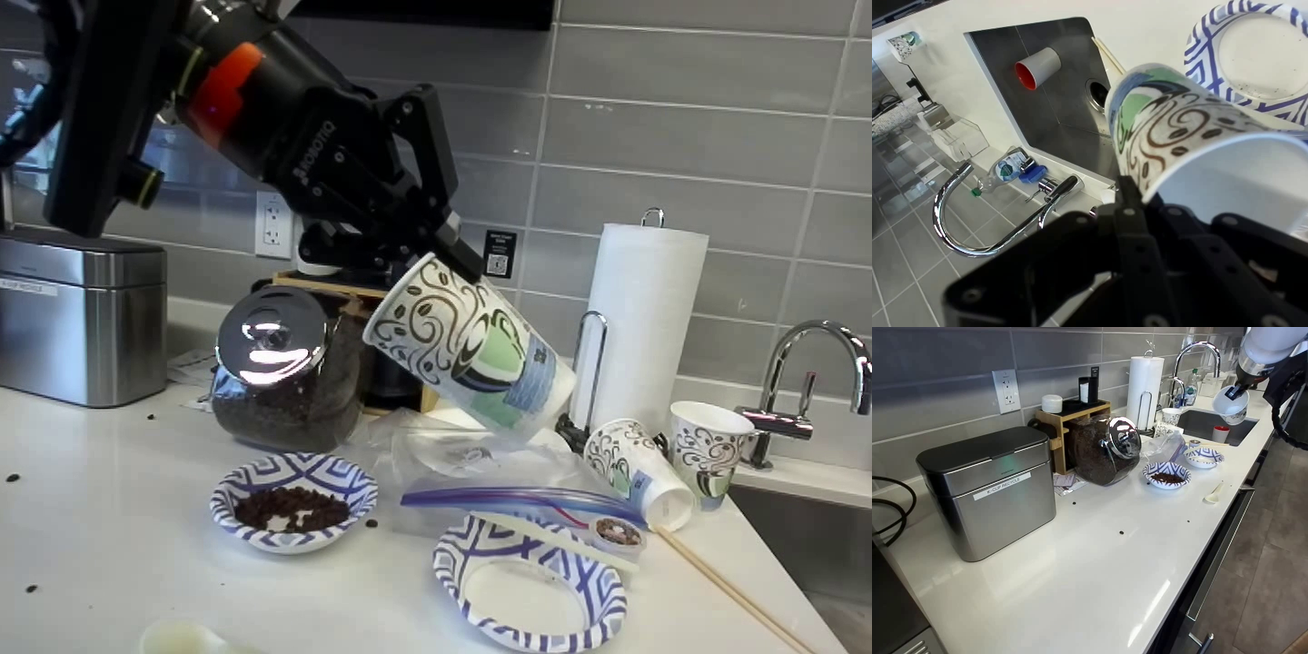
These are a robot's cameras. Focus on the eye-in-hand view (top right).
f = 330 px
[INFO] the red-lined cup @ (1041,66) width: 8.3 cm
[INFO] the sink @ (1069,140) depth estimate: 114.9 cm
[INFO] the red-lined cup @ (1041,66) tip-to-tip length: 13.5 cm
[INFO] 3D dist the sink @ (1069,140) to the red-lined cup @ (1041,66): 29.2 cm
